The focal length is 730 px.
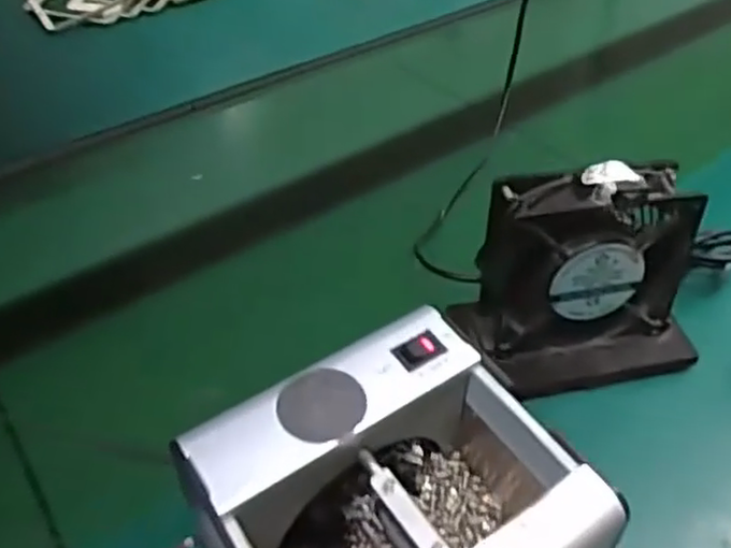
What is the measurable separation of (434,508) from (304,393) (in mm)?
91

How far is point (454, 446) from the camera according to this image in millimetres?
357

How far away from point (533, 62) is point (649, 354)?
68.8 centimetres

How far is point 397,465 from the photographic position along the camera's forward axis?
0.336 metres

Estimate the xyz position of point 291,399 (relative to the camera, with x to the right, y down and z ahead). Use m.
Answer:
(-0.029, 0.049, 0.299)

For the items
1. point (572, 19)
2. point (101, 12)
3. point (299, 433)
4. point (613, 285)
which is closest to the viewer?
point (299, 433)

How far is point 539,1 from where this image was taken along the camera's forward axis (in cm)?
102.2

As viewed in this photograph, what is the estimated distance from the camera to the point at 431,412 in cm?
32.1

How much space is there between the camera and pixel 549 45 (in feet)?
3.472

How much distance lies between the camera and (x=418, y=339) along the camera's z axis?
1.056 feet

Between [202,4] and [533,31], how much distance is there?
465 mm

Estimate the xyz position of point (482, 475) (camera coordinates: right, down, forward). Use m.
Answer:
(0.055, 0.094, 0.348)

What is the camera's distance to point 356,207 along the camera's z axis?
722 millimetres

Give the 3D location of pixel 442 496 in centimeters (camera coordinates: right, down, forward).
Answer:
(3.6, 10.2, 34.4)

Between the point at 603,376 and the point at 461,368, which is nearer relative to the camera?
the point at 461,368

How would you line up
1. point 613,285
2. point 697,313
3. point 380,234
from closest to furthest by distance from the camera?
point 613,285
point 697,313
point 380,234

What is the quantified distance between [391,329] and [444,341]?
0.024m

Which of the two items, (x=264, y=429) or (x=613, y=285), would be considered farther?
(x=613, y=285)

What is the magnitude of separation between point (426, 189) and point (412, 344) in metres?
0.449

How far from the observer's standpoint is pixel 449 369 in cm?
31.2

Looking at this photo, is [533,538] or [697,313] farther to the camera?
[697,313]

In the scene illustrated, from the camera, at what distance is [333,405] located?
297 mm

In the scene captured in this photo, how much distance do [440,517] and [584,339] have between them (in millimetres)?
185
